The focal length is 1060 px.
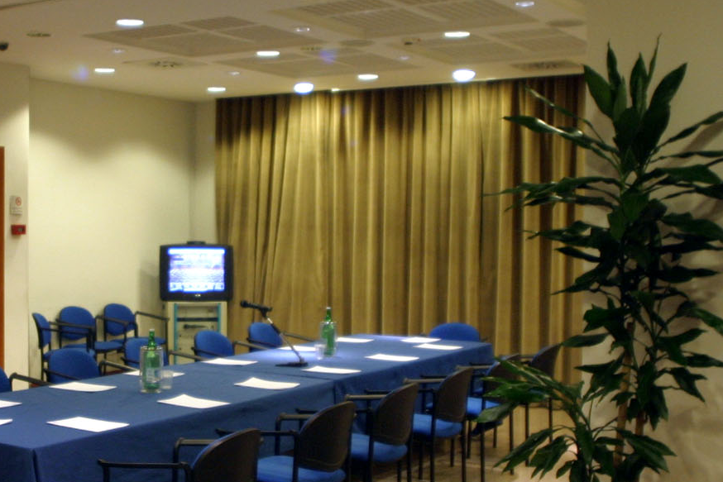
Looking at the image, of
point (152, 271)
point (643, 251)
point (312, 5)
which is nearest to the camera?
point (643, 251)

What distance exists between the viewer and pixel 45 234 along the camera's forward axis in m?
9.59

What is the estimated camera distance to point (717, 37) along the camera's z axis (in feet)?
13.8

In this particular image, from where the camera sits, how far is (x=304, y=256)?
11.0 meters

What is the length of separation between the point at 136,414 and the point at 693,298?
2.36 m

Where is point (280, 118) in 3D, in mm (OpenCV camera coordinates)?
(-865, -1271, 11092)

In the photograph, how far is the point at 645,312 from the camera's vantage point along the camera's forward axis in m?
4.36

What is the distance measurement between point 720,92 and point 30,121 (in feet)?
22.2

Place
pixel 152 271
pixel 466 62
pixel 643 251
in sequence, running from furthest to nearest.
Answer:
1. pixel 152 271
2. pixel 466 62
3. pixel 643 251

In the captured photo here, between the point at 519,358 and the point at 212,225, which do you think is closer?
the point at 519,358

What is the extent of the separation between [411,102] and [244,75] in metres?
1.77

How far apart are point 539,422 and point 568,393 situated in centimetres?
538

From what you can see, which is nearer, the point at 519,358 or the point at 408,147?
the point at 519,358

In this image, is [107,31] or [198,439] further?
[107,31]

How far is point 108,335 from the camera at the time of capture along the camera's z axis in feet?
33.1

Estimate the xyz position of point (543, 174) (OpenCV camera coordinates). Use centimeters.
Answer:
(158, -58, 992)

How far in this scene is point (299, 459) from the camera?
4.59 metres

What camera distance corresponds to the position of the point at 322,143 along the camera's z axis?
10.9 metres

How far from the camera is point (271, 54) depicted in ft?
27.8

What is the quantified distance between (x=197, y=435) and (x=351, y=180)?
618 centimetres

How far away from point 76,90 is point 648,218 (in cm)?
719

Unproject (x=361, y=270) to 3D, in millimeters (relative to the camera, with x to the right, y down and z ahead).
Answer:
(-19, 302, 10733)

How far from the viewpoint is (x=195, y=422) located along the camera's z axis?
482 centimetres
